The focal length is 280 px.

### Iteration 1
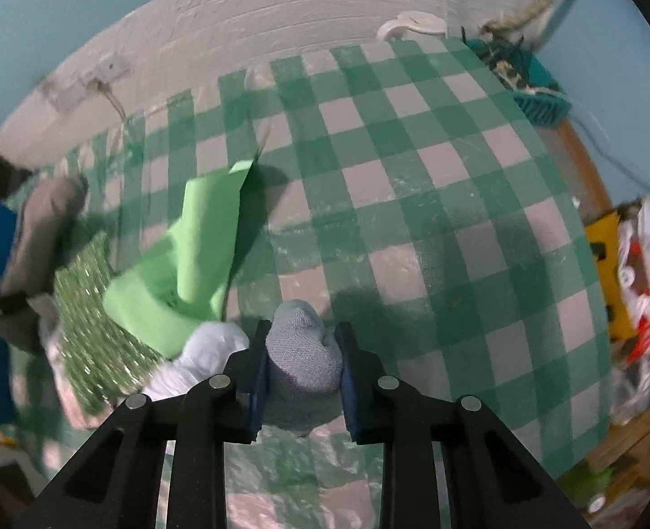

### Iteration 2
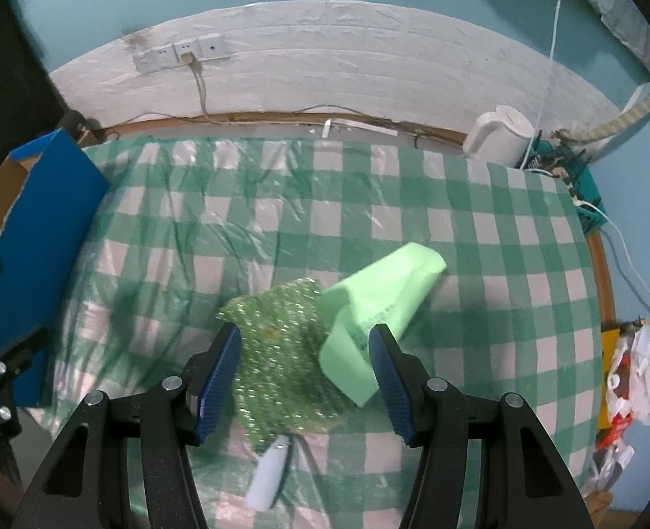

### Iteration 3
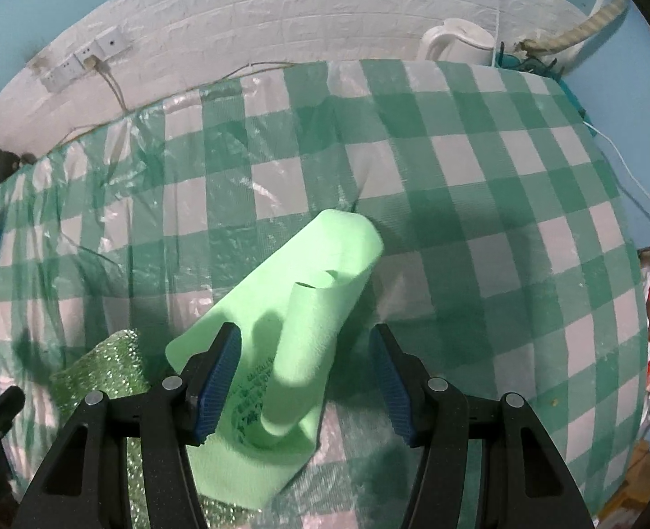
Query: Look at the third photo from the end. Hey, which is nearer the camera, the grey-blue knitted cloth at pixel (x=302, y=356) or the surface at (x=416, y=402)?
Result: the surface at (x=416, y=402)
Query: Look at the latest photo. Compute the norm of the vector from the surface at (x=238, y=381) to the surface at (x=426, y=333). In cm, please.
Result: 9.8 cm
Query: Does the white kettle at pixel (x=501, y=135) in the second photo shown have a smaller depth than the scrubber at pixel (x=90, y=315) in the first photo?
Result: no
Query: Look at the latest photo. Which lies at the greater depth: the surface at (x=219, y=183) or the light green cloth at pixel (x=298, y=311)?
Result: the surface at (x=219, y=183)
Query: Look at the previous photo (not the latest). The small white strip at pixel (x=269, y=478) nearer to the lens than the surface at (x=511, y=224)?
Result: yes
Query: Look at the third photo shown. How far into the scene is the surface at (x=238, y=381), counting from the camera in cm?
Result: 12.6 cm
